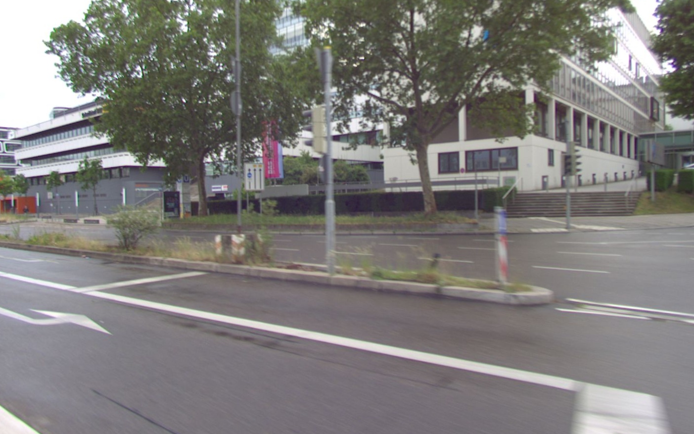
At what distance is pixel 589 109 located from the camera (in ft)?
160

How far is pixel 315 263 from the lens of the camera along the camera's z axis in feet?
46.5

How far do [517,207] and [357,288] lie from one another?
22.6 metres

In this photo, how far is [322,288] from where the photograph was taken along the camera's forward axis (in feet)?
30.3

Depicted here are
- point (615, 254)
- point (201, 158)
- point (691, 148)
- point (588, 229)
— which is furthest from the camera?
point (691, 148)

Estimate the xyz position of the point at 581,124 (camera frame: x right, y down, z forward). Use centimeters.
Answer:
(2197, -850, 4772)

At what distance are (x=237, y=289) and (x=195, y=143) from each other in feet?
83.2

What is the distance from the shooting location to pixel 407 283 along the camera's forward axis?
8918mm

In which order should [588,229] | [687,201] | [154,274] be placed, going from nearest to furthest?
[154,274] < [588,229] < [687,201]

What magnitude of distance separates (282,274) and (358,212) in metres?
22.5

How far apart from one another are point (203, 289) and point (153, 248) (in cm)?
328

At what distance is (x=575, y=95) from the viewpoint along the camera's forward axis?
1769 inches

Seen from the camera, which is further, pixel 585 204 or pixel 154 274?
pixel 585 204

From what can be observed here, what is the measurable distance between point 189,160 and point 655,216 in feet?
94.1

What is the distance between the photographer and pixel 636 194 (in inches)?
1173

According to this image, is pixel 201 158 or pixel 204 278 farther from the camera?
pixel 201 158

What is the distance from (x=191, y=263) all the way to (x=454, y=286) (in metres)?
7.40

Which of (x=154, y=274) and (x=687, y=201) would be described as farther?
(x=687, y=201)

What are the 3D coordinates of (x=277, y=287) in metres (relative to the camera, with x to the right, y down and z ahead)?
(-1.42, 1.38, 9.89)

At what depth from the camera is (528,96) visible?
1399 inches

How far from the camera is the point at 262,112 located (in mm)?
32259

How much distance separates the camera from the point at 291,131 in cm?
3348

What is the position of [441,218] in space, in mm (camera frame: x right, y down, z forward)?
(4686, 70, 25062)
